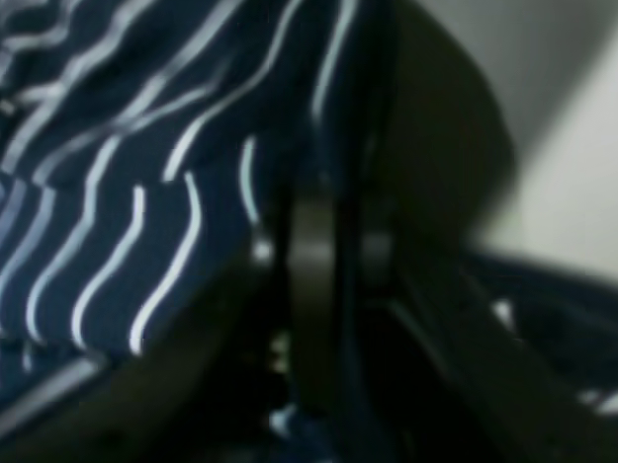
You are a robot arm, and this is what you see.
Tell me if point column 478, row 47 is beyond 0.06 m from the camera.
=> Yes.
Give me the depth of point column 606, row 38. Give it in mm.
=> ~125 mm.
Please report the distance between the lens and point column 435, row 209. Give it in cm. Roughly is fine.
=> ~13 cm.
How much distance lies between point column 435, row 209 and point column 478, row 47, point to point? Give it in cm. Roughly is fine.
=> ~5 cm.
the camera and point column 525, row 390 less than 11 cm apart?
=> Yes.
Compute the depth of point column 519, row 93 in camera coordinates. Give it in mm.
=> ~135 mm.
